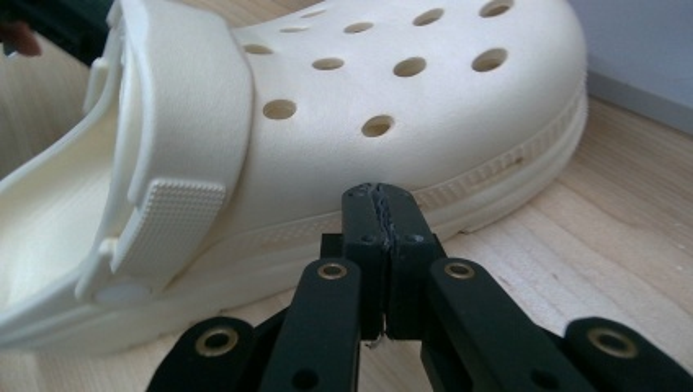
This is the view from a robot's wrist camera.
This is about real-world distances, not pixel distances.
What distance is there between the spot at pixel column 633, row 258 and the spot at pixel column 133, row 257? 16cm
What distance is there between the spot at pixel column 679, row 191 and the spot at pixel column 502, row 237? 6cm
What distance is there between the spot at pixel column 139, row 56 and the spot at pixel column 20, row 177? 11cm
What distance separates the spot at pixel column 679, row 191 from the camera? 13cm
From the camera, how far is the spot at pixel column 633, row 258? 12cm
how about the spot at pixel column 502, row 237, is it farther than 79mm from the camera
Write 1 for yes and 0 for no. 1
